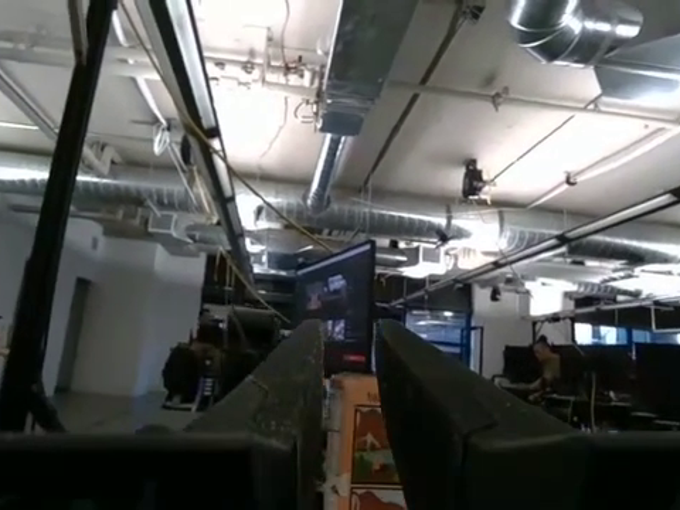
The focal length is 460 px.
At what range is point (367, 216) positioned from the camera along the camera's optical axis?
15.798 ft

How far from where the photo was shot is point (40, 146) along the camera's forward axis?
408.1 cm

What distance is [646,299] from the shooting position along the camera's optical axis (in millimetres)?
5322

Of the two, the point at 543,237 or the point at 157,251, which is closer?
the point at 543,237

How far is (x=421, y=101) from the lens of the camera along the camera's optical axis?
11.229 ft

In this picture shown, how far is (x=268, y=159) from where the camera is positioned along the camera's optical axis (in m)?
4.23

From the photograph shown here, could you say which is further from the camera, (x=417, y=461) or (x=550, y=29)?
(x=550, y=29)

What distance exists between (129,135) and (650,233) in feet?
16.96

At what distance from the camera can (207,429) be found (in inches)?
2.21

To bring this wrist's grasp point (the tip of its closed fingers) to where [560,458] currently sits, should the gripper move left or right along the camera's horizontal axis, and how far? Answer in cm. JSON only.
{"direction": "right", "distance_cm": 1.8}

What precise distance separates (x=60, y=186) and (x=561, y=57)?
232.1 cm

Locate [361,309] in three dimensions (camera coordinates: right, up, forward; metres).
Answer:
(0.057, -0.148, 1.250)

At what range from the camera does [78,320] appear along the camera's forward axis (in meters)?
5.33

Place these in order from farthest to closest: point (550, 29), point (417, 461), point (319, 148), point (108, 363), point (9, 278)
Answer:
point (108, 363), point (9, 278), point (319, 148), point (550, 29), point (417, 461)

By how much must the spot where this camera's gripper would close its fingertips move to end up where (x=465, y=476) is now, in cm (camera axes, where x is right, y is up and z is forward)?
(1.4, -1.2, -4.5)

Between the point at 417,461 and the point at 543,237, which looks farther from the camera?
the point at 543,237

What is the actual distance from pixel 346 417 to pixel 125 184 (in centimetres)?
437.5

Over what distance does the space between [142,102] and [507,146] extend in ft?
9.78

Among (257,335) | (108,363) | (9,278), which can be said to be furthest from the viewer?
(108,363)

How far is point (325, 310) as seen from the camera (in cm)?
148.1

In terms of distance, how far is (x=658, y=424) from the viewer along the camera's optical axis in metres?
4.15

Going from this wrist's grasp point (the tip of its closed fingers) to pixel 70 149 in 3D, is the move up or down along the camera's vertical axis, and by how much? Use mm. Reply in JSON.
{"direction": "up", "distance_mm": 198}

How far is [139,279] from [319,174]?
2936 millimetres

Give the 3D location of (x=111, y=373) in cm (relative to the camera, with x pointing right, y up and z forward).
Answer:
(-268.3, -138.7, 518.9)

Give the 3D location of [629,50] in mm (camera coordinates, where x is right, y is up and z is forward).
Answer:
(1343, 952, 2221)

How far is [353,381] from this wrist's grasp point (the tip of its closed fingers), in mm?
601

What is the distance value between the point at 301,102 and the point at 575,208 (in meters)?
3.12
